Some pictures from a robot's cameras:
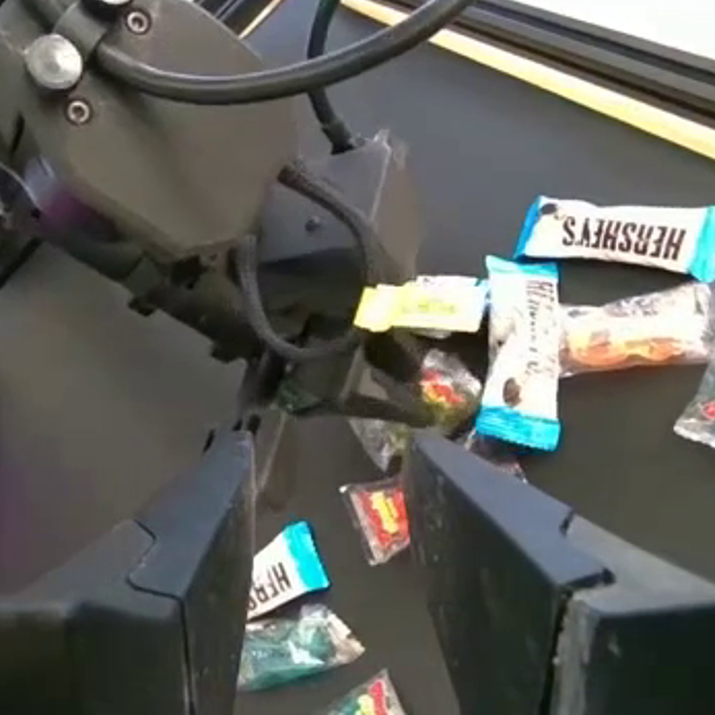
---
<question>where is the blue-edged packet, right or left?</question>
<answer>right</answer>
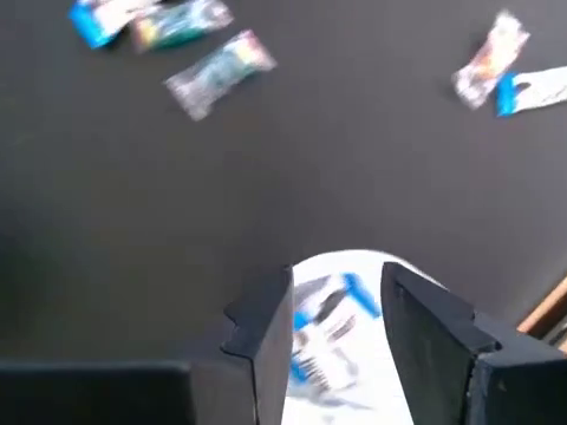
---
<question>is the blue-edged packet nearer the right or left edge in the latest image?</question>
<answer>right</answer>
